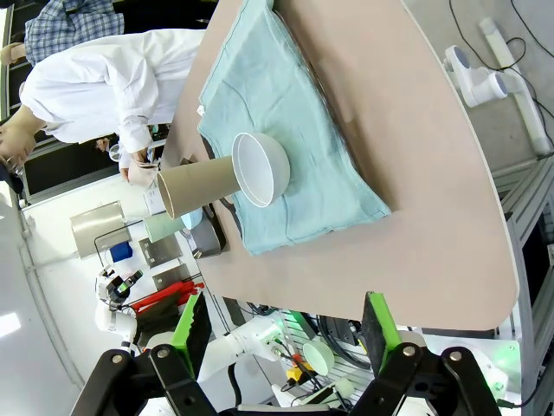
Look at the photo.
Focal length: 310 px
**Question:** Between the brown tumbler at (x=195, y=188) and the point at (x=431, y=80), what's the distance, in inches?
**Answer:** About 15.3 in

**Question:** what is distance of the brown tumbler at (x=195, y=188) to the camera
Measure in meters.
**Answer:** About 0.506 m

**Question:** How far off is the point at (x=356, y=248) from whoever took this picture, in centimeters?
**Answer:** About 41.4 cm

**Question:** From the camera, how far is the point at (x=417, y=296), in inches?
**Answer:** About 13.6 in

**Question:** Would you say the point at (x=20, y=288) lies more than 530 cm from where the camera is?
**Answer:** No

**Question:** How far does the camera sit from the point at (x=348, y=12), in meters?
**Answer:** About 0.282 m

